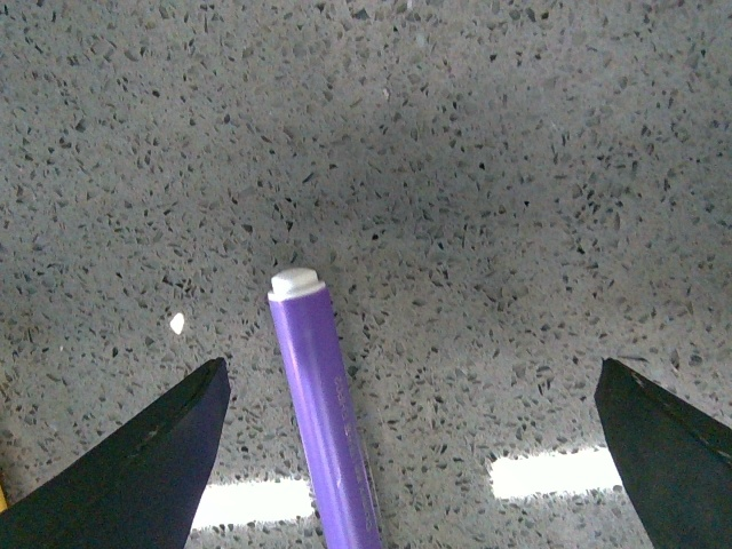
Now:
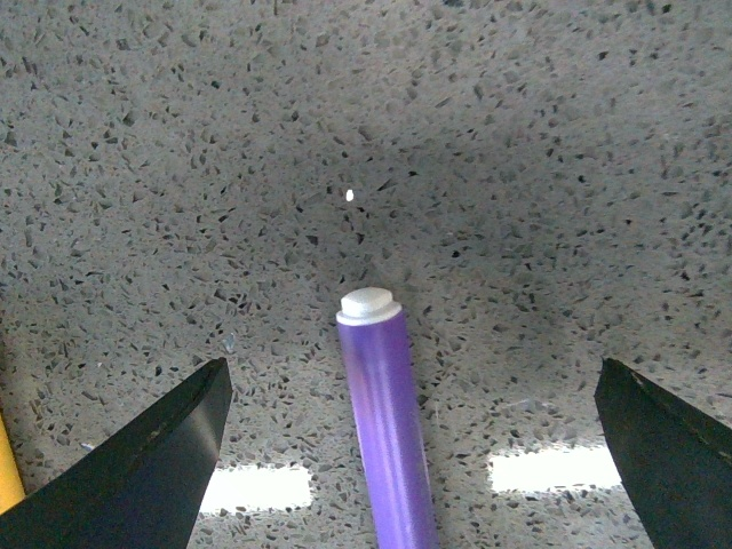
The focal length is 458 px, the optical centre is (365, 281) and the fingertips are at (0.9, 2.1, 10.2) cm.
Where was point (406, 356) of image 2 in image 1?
[332, 329]
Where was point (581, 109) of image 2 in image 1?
[477, 104]
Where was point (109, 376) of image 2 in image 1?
[70, 359]
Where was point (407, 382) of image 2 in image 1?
[334, 353]
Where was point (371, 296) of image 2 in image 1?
[297, 274]
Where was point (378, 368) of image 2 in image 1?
[304, 341]
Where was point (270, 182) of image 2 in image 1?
[207, 178]
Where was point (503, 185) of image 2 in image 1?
[413, 174]
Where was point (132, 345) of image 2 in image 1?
[90, 330]
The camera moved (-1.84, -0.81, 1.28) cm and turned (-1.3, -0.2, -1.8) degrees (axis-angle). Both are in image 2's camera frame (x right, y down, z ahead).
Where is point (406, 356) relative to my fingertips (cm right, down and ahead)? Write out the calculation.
Match in image 1: (332, 329)
Lens distortion: small
Corrected for the turn = (332, 329) rotated by (1.3, 0.2, 1.8) degrees = (332, 317)
Shift in x = 332 − 406 = -74 px
Pixels from centre = 332 − 365 = -33 px
Depth = (focal length × move right − pixels from centre × move ahead) / shift = (458 × (-1.84) − (-33) × 1.28) / (-74) = (-842.72 − (-42.24)) / (-74) = -800.48 / (-74) = 10.8 cm
Right of the camera = (x − centre x) × depth / focal length = (406 − 365) × 10.8 / 458 = 1.0 cm
Down from the camera = (y − centre y) × depth / focal length = (356 − 281) × 10.8 / 458 = 1.8 cm
Offset = (right, down, depth) − fingertips = (1.0, 1.8, 10.8) − (0.9, 2.1, 10.2) = (0.1, -0.3, 0.6) cm
Would closing now pinch that exact spot? maybe
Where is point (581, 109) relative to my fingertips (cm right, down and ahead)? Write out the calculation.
Match in image 1: (477, 104)
Lens distortion: small
Corrected for the turn = (477, 104) rotated by (1.3, 0.2, 1.8) degrees = (485, 95)
Shift in x = 485 − 581 = -96 px
Pixels from centre = 485 − 365 = 120 px
Depth = (focal length × move right − pixels from centre × move ahead) / shift = (458 × (-1.84) − 120 × 1.28) / (-96) = (-842.72 − 153.6) / (-96) = -996.32 / (-96) = 10.4 cm
Right of the camera = (x − centre x) × depth / focal length = (581 − 365) × 10.4 / 458 = 4.9 cm
Down from the camera = (y − centre y) × depth / focal length = (109 − 281) × 10.4 / 458 = -3.9 cm
Offset = (right, down, depth) − fingertips = (4.9, -3.9, 10.4) − (0.9, 2.1, 10.2) = (4.0, -6.0, 0.2) cm
Would closing now pinch that exact spot? no
